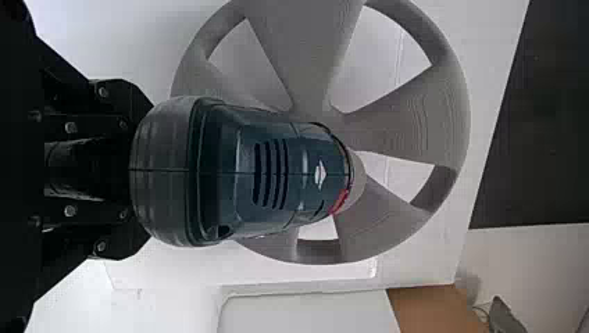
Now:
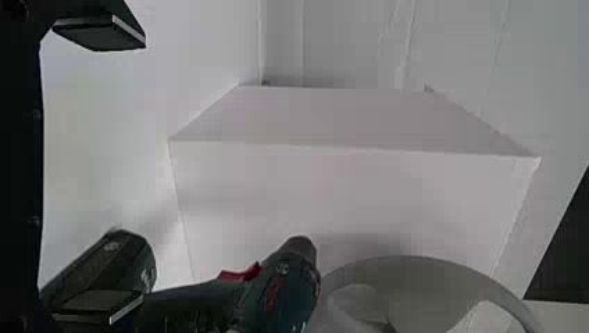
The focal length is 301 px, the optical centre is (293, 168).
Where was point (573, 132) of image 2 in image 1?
[493, 34]
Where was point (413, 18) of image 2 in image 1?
out of view
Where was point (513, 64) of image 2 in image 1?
out of view
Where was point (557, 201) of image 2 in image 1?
[488, 111]
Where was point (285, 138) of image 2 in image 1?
out of view
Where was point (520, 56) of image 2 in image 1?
out of view
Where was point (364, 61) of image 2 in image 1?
out of view
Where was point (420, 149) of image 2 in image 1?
out of view
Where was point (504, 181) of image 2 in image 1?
out of view
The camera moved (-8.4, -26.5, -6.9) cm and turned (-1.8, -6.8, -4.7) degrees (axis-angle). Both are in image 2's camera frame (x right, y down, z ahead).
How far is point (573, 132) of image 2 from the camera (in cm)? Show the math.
Same point in image 1: (493, 34)
Lens distortion: small
With the camera's turn undone = (493, 34) rotated by (1.8, 6.8, 4.7) degrees = (565, 29)
Parallax in y = 29 - 132 = -103 px
Pixels from centre = 29 - 168 = -139 px
Depth = (focal length * move down - pixels from centre * move ahead) / parallax = (301 * (-26.5) - (-139) * (-6.9)) / (-103) = (-7976.5 - 959.1) / (-103) = -8935.6 / (-103) = 86.8 cm
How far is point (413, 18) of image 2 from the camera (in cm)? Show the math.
Same point in image 1: out of view, so can't triangulate
Depth ≈ 76.0 cm
